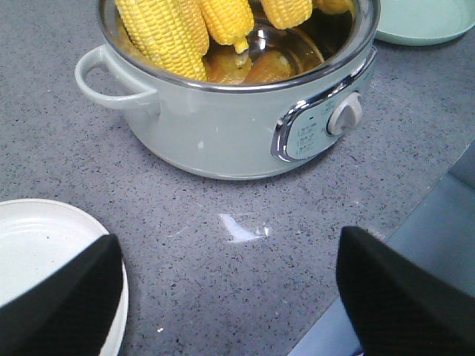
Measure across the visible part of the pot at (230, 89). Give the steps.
Physical size ≈ 22.5 cm
Edges: (80, 89), (365, 89)
Apparent size = 365 - 80 = 285 px
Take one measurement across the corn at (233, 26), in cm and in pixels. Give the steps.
Physical size ≈ 4.6 cm
Edges: (207, 26), (252, 26)
Apparent size = 252 - 207 = 45 px
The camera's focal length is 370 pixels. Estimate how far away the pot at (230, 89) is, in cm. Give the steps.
Depth = focal length * physical size / apparent size = 370 * 22.5 / 285 = 29.2 cm
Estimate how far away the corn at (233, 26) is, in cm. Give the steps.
Depth = focal length * physical size / apparent size = 370 * 4.6 / 45 = 37.8 cm
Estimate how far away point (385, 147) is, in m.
0.393
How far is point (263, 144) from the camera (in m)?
0.296
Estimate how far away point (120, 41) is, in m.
0.290
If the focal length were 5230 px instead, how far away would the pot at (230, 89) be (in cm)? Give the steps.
Depth = focal length * physical size / apparent size = 5230 * 22.5 / 285 = 412.9 cm
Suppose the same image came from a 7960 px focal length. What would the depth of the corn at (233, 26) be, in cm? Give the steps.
Depth = focal length * physical size / apparent size = 7960 * 4.6 / 45 = 813.7 cm
